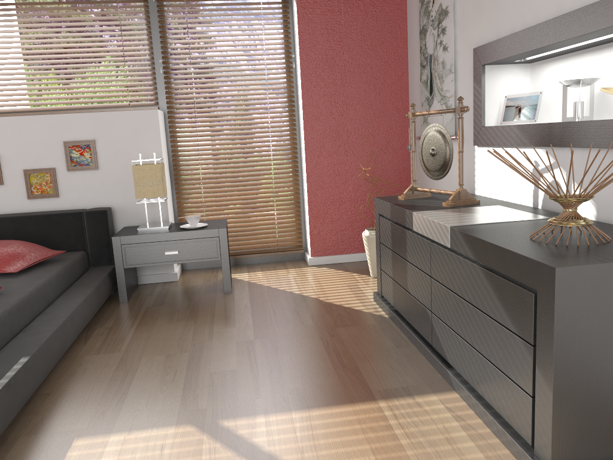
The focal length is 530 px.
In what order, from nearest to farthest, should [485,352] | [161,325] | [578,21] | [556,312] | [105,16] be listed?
[556,312] < [485,352] < [578,21] < [161,325] < [105,16]

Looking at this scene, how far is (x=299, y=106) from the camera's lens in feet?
13.0

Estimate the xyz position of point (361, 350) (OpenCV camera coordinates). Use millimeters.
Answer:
(249, 543, 2389)

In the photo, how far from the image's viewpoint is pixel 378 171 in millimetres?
3983

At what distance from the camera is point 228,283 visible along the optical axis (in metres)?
3.41

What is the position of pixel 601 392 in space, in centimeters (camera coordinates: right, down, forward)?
(78, 43, 139)

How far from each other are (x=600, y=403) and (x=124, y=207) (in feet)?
10.2

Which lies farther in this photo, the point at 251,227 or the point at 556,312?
the point at 251,227

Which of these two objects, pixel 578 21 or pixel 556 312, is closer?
pixel 556 312

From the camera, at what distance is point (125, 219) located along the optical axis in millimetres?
3684

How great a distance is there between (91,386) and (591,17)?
239 centimetres

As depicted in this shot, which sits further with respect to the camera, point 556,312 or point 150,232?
point 150,232

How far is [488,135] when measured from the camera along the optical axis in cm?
272

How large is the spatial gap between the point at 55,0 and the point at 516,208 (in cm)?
337

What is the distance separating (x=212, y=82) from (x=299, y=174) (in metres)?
0.93

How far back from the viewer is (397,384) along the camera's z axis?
2.05 m

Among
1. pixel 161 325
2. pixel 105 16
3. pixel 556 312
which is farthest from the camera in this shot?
pixel 105 16

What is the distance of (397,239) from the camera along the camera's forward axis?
2.60 m

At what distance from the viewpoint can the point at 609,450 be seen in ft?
4.68

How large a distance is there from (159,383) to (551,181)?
184 centimetres

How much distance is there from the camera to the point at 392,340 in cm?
249

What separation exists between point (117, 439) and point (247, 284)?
185cm

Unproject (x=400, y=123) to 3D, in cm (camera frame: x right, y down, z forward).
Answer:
(70, -79, 395)
